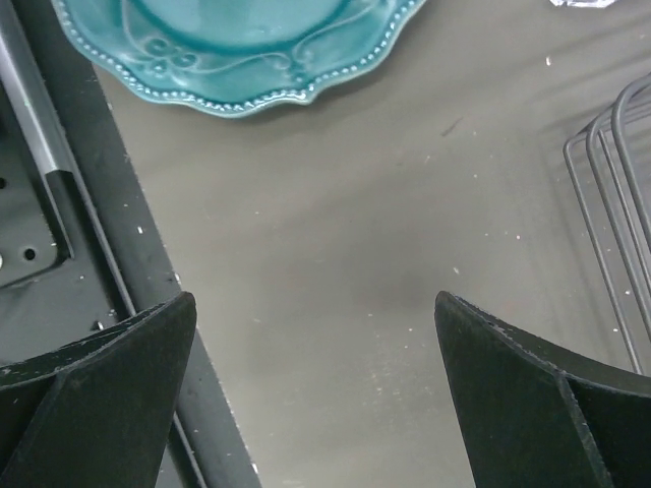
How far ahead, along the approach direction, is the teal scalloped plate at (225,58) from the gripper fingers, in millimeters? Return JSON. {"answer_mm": 118}
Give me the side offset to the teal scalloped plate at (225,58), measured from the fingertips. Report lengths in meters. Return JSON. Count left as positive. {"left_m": 0.046}
